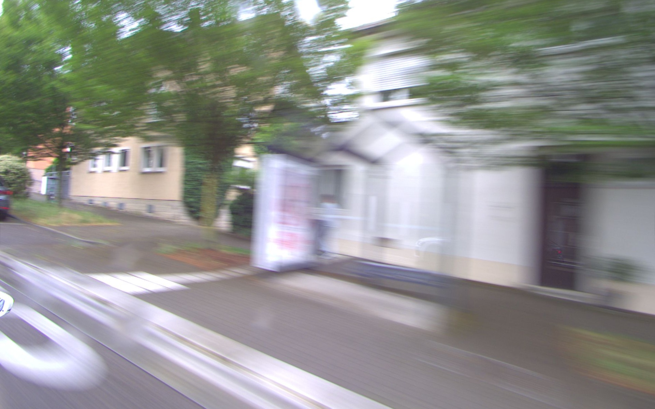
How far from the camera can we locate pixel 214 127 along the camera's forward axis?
6931 millimetres

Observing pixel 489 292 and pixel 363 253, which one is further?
pixel 363 253

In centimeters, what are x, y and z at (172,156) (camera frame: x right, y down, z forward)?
(-667, -234, 1433)

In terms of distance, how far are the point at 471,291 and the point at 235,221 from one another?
26.6 ft

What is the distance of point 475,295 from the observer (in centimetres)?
665

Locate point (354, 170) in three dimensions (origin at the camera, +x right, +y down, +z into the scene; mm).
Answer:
(755, -1222, 9825)

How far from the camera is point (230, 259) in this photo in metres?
7.44

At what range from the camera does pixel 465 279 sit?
8.02 meters

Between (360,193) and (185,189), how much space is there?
8.02 metres

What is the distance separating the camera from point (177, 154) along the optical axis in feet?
46.3

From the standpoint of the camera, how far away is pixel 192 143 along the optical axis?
7.37 meters

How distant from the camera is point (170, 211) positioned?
1427 centimetres

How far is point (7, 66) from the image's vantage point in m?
9.69

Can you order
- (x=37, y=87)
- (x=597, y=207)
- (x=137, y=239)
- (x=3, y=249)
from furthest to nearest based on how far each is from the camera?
(x=37, y=87) > (x=137, y=239) > (x=597, y=207) > (x=3, y=249)

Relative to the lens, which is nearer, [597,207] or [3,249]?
[3,249]

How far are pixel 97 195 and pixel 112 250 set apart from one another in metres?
13.0

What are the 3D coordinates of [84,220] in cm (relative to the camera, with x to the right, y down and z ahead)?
(-830, 23, 1143)

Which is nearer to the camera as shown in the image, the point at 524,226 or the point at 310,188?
the point at 310,188

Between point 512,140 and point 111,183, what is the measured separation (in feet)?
61.0

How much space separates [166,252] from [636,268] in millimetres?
9596

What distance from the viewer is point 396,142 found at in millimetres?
9206

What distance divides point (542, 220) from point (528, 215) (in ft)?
1.03

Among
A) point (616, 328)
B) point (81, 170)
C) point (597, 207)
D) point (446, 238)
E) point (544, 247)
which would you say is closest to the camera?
point (616, 328)
